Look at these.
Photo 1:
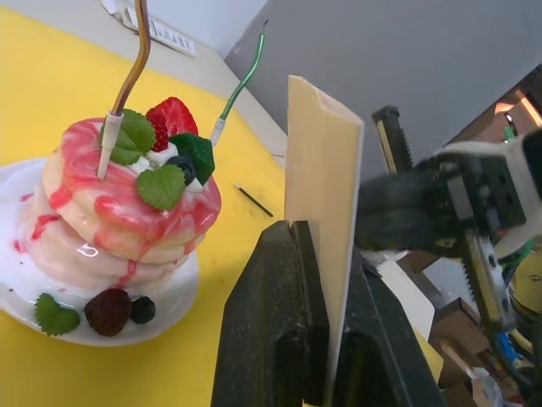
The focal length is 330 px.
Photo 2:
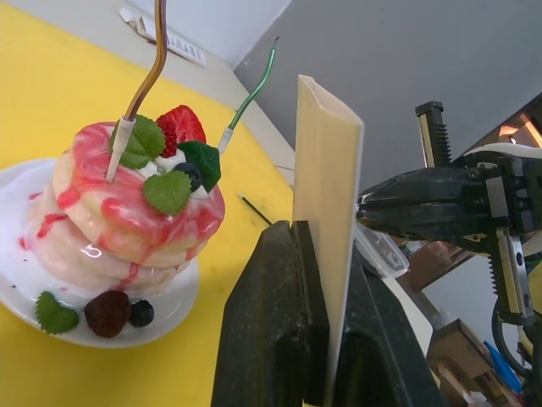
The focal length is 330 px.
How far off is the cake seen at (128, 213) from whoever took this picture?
0.138 m
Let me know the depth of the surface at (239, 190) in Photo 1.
0.362 m
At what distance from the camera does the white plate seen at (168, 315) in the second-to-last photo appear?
0.181 m
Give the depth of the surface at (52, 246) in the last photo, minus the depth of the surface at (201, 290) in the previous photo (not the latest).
-0.076 m
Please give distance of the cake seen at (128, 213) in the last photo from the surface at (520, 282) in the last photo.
0.179 m
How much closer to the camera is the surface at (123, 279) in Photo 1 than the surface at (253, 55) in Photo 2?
0.729 m
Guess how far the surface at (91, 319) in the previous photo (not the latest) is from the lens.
0.148 m
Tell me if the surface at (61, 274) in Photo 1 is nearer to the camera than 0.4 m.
yes
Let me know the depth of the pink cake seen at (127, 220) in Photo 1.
0.137 m
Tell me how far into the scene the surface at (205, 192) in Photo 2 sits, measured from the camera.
0.170 m
